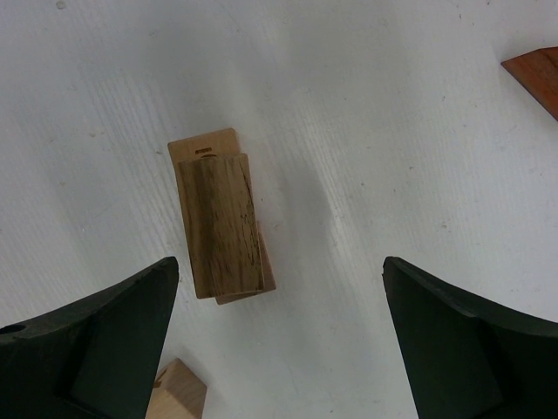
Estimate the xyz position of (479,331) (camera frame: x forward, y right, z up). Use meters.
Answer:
(0.077, 0.044, -0.026)

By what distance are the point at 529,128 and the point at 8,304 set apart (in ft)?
1.086

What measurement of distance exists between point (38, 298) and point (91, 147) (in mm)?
96

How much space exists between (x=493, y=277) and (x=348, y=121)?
14.2cm

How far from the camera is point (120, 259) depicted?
0.201 metres

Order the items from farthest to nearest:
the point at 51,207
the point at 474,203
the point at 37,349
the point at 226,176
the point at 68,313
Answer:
the point at 474,203 → the point at 51,207 → the point at 226,176 → the point at 68,313 → the point at 37,349

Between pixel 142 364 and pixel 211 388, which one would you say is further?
pixel 211 388

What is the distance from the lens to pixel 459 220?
0.216m

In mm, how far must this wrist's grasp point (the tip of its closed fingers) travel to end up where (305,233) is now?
61

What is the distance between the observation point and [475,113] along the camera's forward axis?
0.204 metres

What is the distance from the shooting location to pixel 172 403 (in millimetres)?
188

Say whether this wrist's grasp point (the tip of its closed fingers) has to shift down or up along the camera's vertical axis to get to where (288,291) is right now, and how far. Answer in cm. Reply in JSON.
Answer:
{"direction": "down", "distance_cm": 2.9}

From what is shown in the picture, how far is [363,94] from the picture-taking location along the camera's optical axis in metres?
0.196

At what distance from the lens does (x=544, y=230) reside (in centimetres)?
22.2

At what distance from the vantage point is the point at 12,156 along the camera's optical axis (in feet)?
0.605

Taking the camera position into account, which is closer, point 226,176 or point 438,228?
point 226,176

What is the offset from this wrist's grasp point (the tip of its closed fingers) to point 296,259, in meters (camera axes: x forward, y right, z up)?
(0.062, 0.008, -0.009)

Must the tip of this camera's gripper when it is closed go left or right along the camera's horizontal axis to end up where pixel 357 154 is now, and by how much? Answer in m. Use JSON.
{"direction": "right", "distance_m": 0.044}

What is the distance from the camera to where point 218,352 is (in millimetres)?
218

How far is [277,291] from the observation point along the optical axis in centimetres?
21.4

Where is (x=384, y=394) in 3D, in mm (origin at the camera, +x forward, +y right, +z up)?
(234, 68, -124)

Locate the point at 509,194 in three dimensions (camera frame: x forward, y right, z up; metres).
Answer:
(0.216, 0.142, 0.013)

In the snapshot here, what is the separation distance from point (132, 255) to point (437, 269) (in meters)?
0.189

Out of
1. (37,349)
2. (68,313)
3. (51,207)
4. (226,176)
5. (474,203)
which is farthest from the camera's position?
(474,203)

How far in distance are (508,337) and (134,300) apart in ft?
0.320

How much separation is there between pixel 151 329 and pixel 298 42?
161 millimetres

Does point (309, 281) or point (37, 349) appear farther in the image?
point (309, 281)
